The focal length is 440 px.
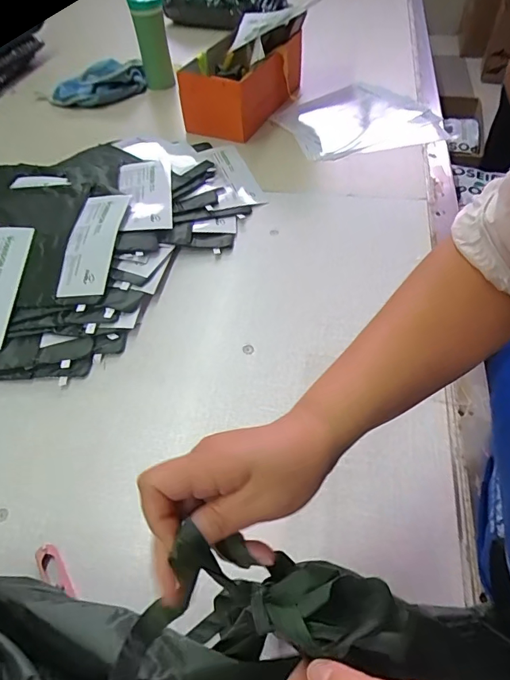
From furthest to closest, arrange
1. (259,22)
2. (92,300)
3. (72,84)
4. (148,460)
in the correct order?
(259,22), (72,84), (92,300), (148,460)

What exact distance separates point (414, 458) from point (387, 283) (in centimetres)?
27.8

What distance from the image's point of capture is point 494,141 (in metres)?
1.846

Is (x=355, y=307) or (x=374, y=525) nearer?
(x=374, y=525)

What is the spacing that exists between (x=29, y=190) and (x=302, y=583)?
74.3cm

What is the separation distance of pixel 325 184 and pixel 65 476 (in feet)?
2.079

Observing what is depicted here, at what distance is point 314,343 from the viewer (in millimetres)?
579

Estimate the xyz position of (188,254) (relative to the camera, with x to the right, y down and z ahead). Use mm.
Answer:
(-104, -132, 676)

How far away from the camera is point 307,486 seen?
0.826ft

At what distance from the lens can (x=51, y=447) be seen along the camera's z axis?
49.3 cm

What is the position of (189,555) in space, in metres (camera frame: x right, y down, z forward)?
(-0.036, 0.120, 0.241)

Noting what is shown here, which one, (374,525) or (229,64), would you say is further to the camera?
(229,64)

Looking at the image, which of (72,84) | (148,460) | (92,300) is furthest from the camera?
(72,84)

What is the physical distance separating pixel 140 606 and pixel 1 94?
1119mm

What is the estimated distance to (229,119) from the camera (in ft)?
3.210

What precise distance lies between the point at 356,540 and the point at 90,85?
1.017 m

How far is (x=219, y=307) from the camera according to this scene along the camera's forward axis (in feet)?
2.015

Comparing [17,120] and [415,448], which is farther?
[17,120]

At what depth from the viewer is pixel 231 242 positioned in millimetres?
687

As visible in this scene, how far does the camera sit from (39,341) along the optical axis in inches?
22.74

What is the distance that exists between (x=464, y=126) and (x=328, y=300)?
189.7cm

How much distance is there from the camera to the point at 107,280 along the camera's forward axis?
0.613 meters

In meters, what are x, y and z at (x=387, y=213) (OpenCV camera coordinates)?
(0.230, -0.220, 0.759)
